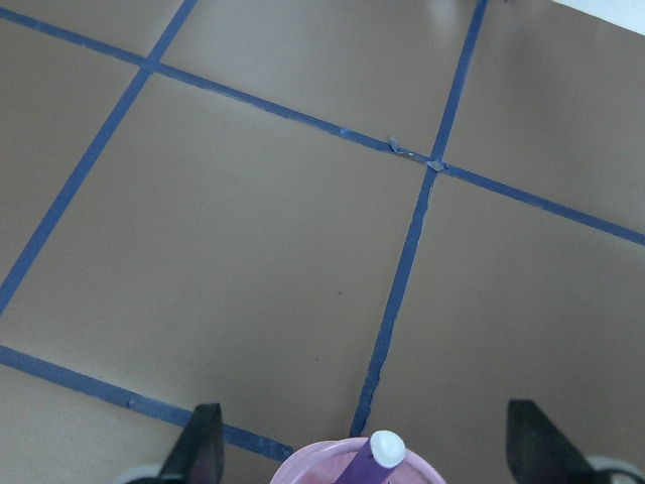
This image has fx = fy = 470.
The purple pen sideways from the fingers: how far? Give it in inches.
Right 0.3 inches
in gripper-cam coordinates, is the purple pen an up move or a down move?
Down
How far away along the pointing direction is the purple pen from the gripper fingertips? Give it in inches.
About 1.1 inches
